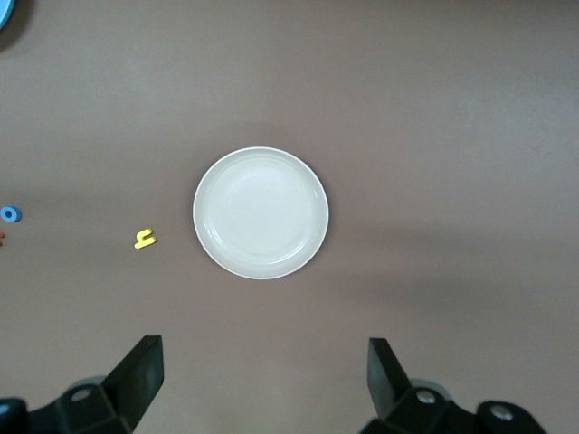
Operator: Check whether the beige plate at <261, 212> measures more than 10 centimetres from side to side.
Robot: Yes
